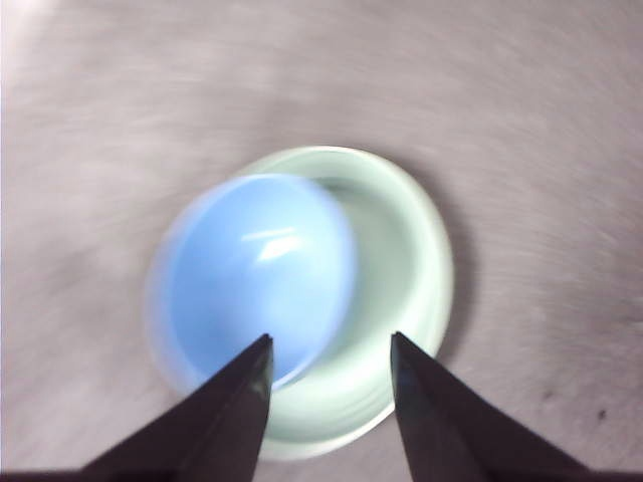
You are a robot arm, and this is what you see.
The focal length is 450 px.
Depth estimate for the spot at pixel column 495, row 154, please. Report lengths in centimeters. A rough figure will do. About 28 cm.
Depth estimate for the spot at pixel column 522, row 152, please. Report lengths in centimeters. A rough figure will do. About 27 cm.
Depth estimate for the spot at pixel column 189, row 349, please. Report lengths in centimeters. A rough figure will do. About 28 cm.
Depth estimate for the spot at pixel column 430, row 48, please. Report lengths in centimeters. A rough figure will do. About 33 cm.
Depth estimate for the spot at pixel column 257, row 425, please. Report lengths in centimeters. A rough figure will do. About 10 cm.
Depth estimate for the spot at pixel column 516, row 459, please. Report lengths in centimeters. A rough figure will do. About 7 cm.
